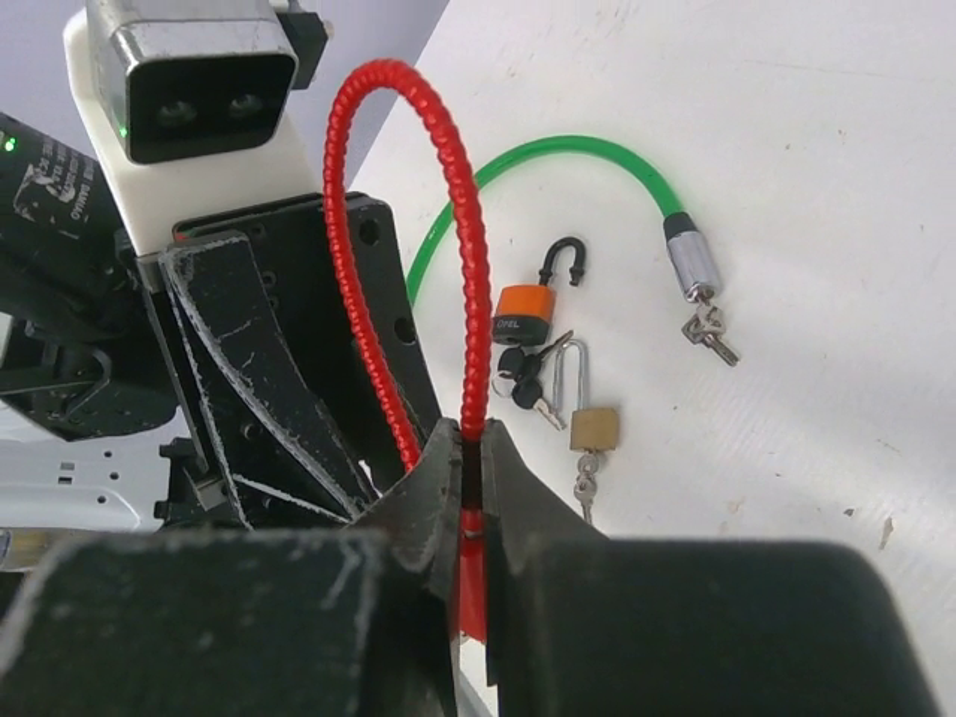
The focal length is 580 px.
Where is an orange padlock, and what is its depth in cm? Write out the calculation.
Pixel: (526, 305)
Edge pixels: (507, 344), (570, 236)
Span in the image = √((570 − 507)² + (344 − 236)²) = 125 px
True span ≈ 9.2 cm
Distance = focal length × true span ÷ span in the image = 580 × 9.2 ÷ 125 = 42.7 cm
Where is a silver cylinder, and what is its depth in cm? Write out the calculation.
Pixel: (698, 277)
Edge pixels: (682, 232), (706, 298)
Span in the image = √((706 − 682)² + (298 − 232)²) = 70 px
True span ≈ 4.3 cm
Distance = focal length × true span ÷ span in the image = 580 × 4.3 ÷ 70 = 35.6 cm
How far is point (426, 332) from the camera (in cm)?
51.5
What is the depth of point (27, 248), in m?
0.195
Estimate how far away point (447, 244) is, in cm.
52.9
